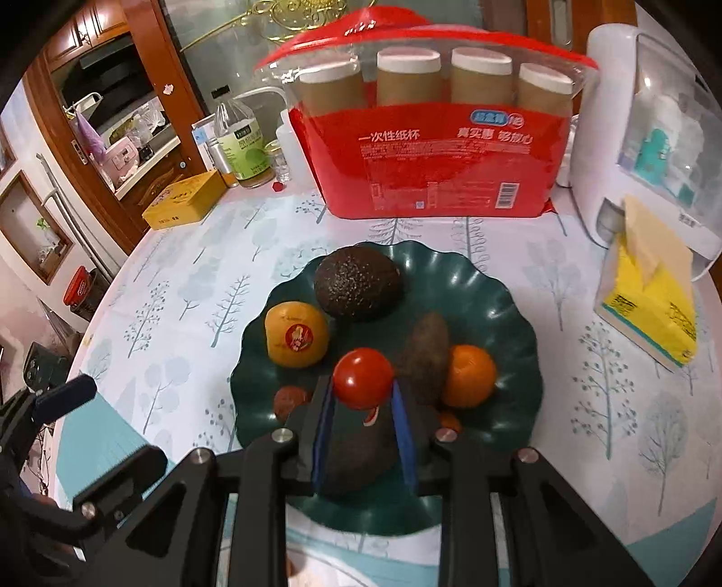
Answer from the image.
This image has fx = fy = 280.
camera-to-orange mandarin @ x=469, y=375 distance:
164 millimeters
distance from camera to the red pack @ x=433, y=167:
237 millimeters
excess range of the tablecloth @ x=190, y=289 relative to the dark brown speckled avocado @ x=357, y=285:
114 millimeters
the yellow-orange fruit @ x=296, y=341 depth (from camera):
190 millimeters
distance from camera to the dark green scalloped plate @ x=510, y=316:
199 millimeters
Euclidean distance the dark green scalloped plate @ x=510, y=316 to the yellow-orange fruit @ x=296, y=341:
167 millimeters
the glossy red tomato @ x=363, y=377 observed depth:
110 millimeters
